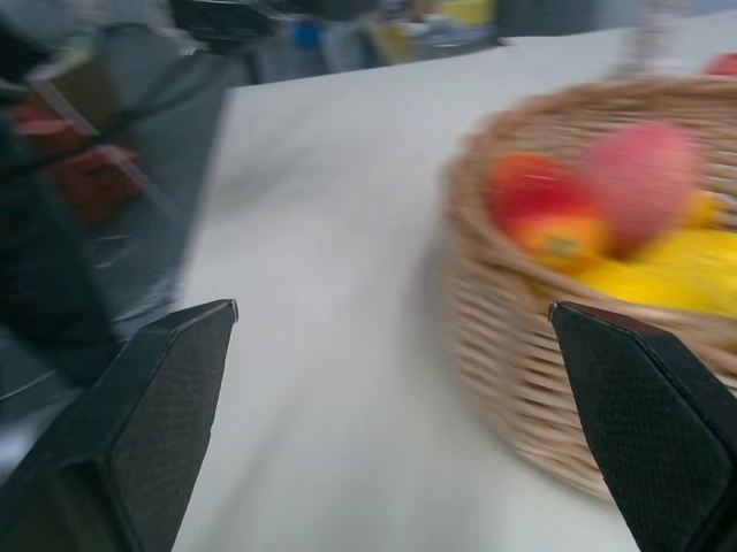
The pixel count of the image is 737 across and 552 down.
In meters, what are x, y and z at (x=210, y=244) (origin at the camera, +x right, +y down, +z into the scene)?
(-0.125, -0.025, 0.373)

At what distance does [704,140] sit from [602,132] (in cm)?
5.6

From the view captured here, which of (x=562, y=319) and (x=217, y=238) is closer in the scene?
(x=562, y=319)

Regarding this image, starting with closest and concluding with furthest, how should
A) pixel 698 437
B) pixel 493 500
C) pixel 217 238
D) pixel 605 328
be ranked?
pixel 698 437 < pixel 605 328 < pixel 493 500 < pixel 217 238

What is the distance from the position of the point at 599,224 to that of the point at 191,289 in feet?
0.870

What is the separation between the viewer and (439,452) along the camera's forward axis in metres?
0.207

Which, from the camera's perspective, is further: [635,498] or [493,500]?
[493,500]

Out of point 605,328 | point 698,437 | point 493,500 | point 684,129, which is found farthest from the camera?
point 684,129

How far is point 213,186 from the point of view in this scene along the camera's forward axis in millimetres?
453

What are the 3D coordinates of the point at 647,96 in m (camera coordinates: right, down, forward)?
(0.168, -0.105, 0.265)

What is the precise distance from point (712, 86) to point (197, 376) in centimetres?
31.0

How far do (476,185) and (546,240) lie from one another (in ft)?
0.134

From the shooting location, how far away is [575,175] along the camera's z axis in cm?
23.3

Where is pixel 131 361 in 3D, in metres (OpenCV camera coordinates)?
(-0.034, 0.013, 0.066)

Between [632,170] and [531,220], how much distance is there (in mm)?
59

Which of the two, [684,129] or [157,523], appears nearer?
[157,523]

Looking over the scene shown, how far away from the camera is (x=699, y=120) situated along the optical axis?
0.263 meters

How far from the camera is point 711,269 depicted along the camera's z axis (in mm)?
198

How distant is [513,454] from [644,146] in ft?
0.522

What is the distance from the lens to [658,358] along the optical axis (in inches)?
2.73

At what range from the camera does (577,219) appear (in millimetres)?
212

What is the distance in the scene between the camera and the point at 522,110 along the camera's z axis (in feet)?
0.826

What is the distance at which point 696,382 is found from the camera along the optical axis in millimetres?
65
